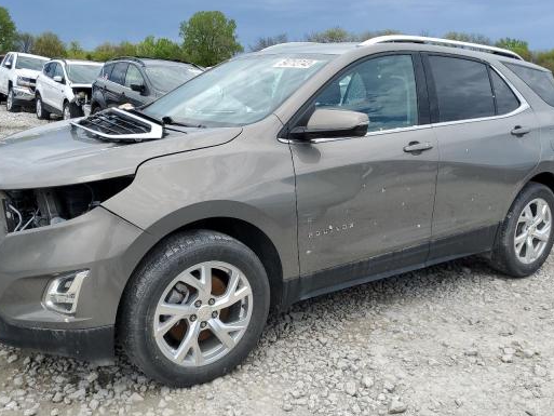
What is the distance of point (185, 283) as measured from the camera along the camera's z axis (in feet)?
9.42

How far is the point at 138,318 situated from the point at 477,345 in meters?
2.07

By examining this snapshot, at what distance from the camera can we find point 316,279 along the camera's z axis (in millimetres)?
3358

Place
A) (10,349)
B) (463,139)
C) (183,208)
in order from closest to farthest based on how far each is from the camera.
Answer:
(183,208), (10,349), (463,139)

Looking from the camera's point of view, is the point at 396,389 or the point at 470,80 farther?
the point at 470,80

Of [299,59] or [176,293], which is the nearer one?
[176,293]

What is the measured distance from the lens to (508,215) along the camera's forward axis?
4.44m

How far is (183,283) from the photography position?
9.46 feet

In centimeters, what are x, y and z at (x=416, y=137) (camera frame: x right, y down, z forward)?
(87, -44, 371)

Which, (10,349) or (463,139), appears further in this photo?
(463,139)

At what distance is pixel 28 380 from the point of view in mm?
3049

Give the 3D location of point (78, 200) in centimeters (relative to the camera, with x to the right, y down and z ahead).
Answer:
(-95, -4, 281)

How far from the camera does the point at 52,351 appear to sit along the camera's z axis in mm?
2700

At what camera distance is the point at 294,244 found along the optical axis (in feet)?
10.4

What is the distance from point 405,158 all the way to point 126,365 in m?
2.01

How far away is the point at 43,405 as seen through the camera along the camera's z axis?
286 cm

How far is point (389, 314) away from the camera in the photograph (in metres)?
3.96

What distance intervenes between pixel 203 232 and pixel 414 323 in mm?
1689

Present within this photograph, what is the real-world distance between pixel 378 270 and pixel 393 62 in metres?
1.33

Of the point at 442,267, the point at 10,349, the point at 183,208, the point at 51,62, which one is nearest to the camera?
the point at 183,208

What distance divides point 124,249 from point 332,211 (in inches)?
46.6

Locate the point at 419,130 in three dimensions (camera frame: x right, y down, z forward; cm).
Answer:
(90, -49, 376)

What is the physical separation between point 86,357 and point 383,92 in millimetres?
2310
